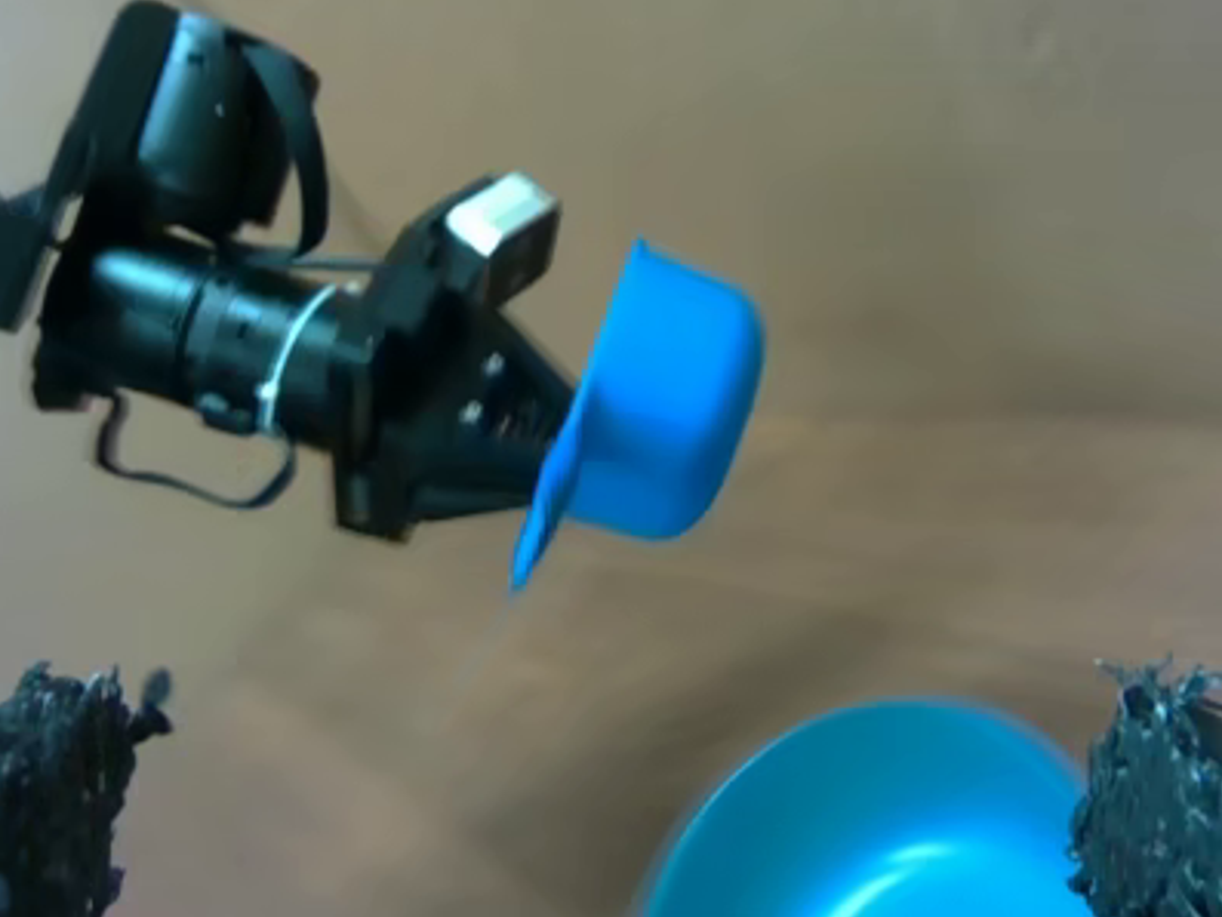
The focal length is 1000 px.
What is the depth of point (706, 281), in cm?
30.4
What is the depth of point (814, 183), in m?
0.57
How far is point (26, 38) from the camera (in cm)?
86.1
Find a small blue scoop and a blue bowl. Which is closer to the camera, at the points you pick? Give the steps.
Small blue scoop: at (641, 453), depth ≈ 28.3 cm
Blue bowl: at (888, 823), depth ≈ 37.5 cm
Compare the depths: 28.3 < 37.5
Answer: small blue scoop
